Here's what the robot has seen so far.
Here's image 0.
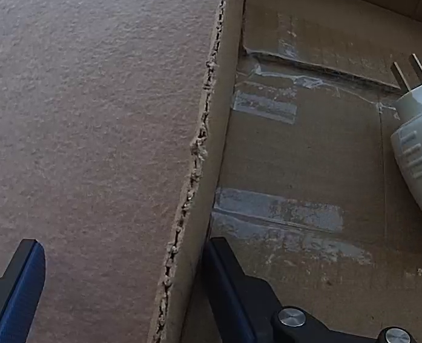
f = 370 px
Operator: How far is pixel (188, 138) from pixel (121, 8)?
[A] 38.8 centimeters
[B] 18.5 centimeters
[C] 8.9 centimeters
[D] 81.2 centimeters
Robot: C
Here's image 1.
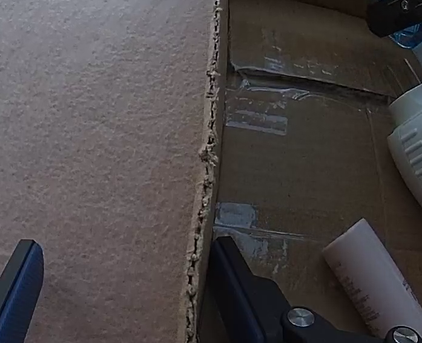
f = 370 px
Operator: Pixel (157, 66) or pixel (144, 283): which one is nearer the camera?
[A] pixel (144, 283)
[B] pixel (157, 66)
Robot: A
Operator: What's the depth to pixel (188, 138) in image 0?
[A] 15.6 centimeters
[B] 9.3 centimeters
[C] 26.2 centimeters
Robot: A
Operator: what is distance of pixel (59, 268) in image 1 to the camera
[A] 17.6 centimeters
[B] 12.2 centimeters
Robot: B
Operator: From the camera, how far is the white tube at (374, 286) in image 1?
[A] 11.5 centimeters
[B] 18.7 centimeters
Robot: A
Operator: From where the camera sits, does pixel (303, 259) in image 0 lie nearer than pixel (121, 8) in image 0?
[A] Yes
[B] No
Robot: A
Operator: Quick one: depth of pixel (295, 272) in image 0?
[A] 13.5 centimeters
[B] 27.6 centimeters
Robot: A
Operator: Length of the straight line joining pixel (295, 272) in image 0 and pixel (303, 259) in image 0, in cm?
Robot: 0.6 centimeters
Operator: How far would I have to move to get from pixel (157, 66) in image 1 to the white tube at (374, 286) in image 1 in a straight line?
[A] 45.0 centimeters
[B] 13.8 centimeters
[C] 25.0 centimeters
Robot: B
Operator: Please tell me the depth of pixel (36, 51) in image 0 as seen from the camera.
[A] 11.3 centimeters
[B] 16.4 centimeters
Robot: B
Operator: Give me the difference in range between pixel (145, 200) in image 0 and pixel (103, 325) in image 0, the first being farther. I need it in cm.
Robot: 2.2 centimeters
